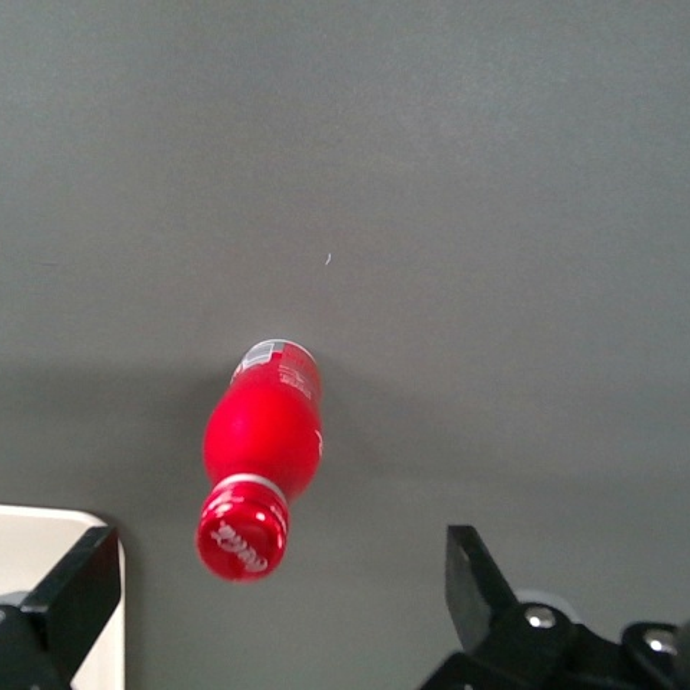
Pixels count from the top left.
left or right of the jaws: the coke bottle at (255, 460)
Going by the photo, left.
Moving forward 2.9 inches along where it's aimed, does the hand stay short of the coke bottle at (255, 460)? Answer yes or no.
no
